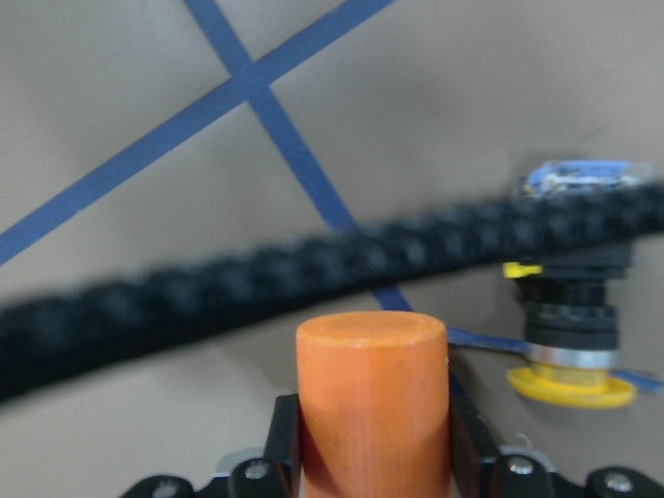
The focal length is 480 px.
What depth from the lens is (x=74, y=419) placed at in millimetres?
180

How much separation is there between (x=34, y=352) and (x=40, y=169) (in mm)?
66

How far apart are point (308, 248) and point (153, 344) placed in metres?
0.067

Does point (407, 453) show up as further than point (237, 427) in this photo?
No

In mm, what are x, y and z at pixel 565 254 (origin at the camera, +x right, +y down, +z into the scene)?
(70, 1, 145)

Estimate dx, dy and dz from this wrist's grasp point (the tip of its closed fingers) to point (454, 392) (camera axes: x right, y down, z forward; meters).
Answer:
(0.032, -0.005, 0.017)

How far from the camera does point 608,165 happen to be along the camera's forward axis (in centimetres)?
14.7

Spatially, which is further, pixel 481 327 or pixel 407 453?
pixel 481 327

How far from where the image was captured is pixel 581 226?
147 millimetres

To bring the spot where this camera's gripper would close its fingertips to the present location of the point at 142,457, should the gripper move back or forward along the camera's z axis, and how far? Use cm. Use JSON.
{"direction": "forward", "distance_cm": 2.0}

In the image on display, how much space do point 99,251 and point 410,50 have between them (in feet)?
0.444

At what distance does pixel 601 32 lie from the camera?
17.1 cm

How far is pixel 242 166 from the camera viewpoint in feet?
0.577

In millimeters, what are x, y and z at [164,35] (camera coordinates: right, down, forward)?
(-62, -78, 174)

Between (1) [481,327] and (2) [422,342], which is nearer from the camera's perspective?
(2) [422,342]

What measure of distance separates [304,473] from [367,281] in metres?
0.068

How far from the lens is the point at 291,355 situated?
178 millimetres

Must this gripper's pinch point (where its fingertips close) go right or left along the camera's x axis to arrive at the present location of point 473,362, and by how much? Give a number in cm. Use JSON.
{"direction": "right", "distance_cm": 3.9}

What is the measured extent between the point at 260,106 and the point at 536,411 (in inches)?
5.94

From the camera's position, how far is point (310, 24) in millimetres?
173

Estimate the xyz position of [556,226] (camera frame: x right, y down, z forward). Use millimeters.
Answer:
(68, -7, 148)

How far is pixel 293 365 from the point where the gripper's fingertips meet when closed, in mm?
36

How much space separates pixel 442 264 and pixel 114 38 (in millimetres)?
145

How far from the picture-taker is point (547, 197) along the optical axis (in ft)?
0.497

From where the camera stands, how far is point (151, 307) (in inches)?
6.73
